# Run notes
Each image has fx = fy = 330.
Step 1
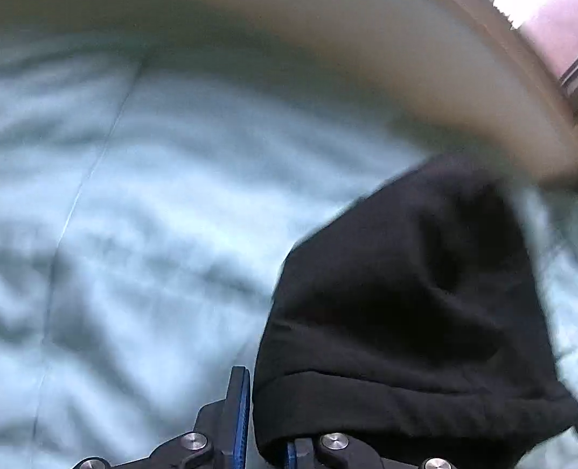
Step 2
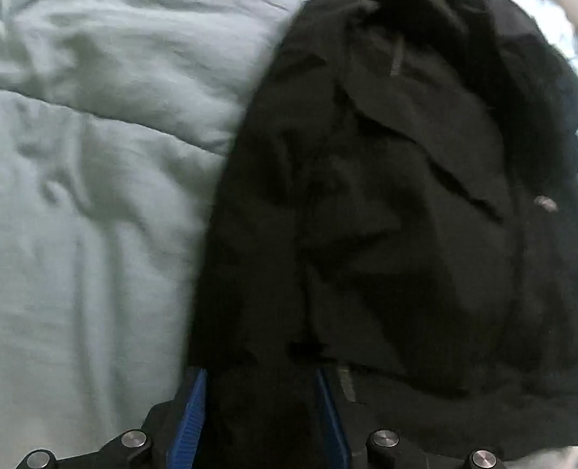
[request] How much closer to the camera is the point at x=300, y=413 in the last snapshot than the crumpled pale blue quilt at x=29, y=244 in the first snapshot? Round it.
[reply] 5 cm
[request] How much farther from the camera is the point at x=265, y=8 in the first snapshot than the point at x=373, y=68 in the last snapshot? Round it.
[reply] 15 cm
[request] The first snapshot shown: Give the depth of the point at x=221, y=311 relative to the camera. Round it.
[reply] 21 cm
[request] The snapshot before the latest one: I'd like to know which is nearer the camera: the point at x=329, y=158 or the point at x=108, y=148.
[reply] The point at x=108, y=148
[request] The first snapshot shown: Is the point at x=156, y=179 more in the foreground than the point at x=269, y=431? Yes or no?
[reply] No
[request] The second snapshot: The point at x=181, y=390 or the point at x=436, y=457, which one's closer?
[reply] The point at x=436, y=457
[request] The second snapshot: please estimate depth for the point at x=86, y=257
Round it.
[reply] 12 cm
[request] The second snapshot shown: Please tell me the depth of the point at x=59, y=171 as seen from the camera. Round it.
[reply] 12 cm
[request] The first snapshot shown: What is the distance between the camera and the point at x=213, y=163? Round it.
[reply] 27 cm
